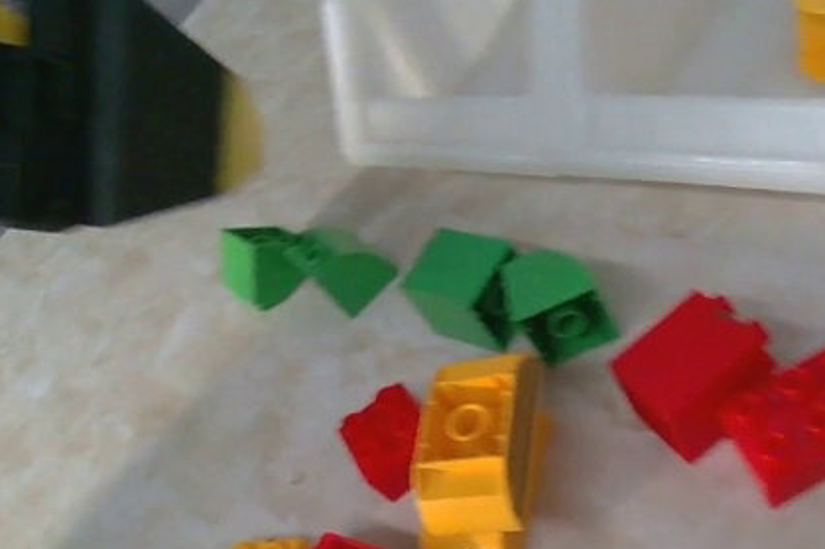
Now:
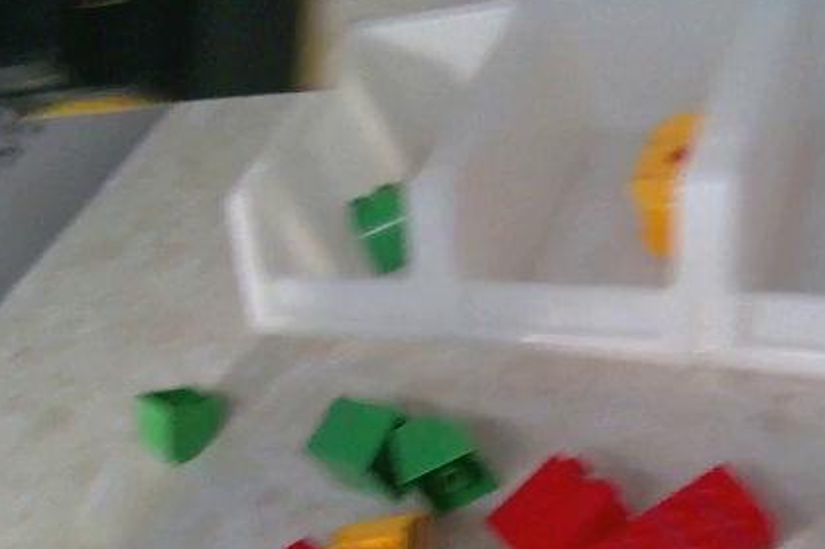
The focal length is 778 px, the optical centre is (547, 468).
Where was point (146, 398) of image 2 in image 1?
[229, 233]
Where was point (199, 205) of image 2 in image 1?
[284, 38]
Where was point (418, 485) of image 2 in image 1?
[527, 328]
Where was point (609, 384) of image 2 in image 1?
[751, 226]
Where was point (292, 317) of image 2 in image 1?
[388, 144]
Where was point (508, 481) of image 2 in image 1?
[632, 328]
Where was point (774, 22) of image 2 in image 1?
out of view
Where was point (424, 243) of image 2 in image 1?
[545, 46]
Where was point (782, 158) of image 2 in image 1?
out of view
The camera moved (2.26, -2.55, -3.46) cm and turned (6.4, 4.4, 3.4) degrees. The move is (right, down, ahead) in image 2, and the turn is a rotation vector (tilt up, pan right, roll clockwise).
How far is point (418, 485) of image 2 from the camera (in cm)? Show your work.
Same point in image 1: (527, 328)
Lens distortion: small
Without the rotation = (527, 328) rotated by (-6.4, -4.4, -3.4) degrees = (462, 419)
Shift in y = 419 - 485 = -66 px
Pixels from centre = 419 - 468 = -49 px
Depth = (focal length * move down - pixels from centre * move ahead) / shift = (778 * (-2.55) - (-49) * (-3.46)) / (-66) = (-1983.9 - 169.54) / (-66) = -2153.44 / (-66) = 32.6 cm
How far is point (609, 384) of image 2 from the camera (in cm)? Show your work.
Same point in image 1: (751, 226)
Lens distortion: small
Without the rotation = (751, 226) rotated by (-6.4, -4.4, -3.4) degrees = (672, 312)
Shift in y = 312 - 384 = -72 px
Pixels from centre = 312 - 468 = -156 px
Depth = (focal length * move down - pixels from centre * move ahead) / shift = (778 * (-2.55) - (-156) * (-3.46)) / (-72) = (-1983.9 - 539.76) / (-72) = -2523.66 / (-72) = 35.1 cm
